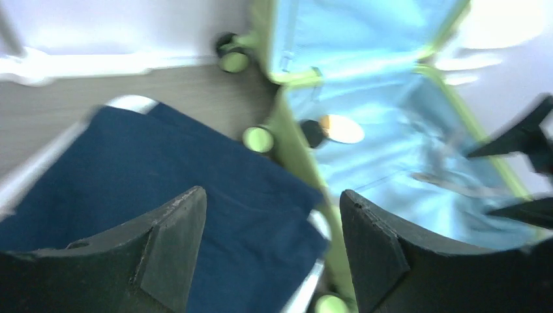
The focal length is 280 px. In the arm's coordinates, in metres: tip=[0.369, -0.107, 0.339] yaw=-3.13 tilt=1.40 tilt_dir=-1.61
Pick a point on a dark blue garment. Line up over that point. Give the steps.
Dark blue garment: at (141, 156)
Going straight down, the gripper lands at: (222, 260)
Offset right in the picture ≈ -0.103 m
Offset up in the picture ≈ 0.094 m
Picture right, in the arm's axes = (cos(yaw), sin(yaw)) = (cos(-3.13), sin(-3.13)) = (-1.000, -0.012)
Picture up, in the arm's axes = (-sin(yaw), cos(yaw)) = (0.012, -1.000)
Move = offset right × picture right + offset up × picture up = -0.103 × (-1.000, -0.012) + 0.094 × (0.012, -1.000) = (0.104, -0.093) m
Goal = tip + move = (0.369, -0.107) + (0.104, -0.093) = (0.473, -0.200) m
Distance to move = √(0.104² + (-0.093)²) = 0.140 m
Lined up to begin with (within 0.02 m)? 0.140 ≥ 0.02, so no
